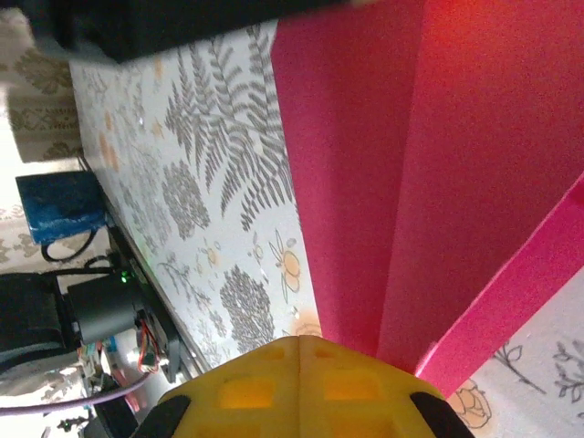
What depth would a depth sensor at the camera report for the point at <312, 380>? No need to be exact. Answer: 3 inches
Of the point at <317, 131> and the point at <438, 271>, which is a longer way from the camera? Answer: the point at <317, 131>
Please verify whether the lens is less than 10 inches from the point at <252, 196>. True or false? Answer: true
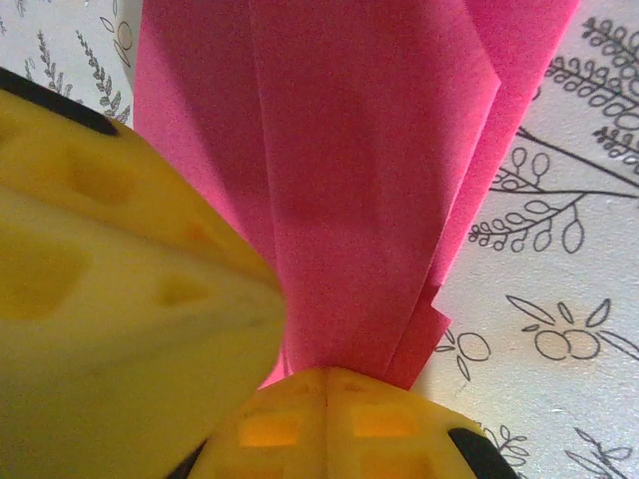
What depth would a depth sensor at the camera report for the point at <125, 26>? No need to be exact. Answer: 4 inches
Of the point at <15, 62> and the point at <93, 53>, which is a longer way from the camera? Answer: the point at <15, 62>
Please verify whether the lens is less than 5 inches from the point at <536, 271>. True or false? Answer: true
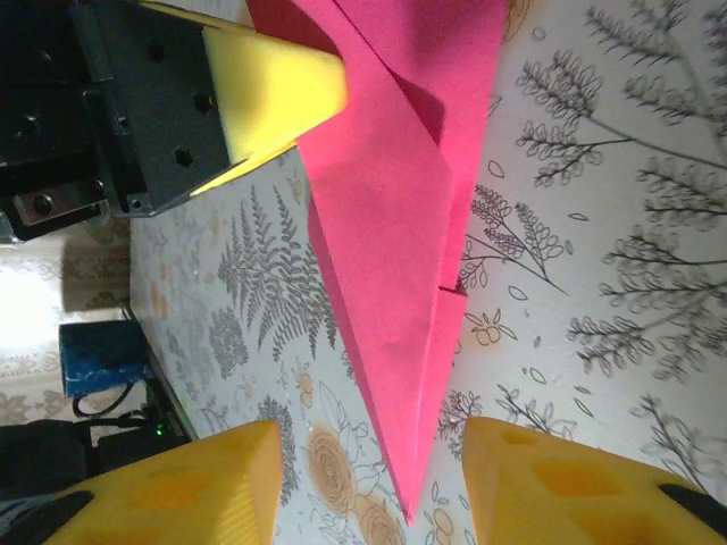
What depth would a depth sensor at the camera report for the point at <515, 130>? No need to be exact. Answer: 5 inches
Of the point at <418, 468> and the point at <694, 181>, which is a longer way from the camera? Answer: the point at <418, 468>
Please verify whether the lens is less than 3 inches from the point at <593, 68>. True or false? Answer: false
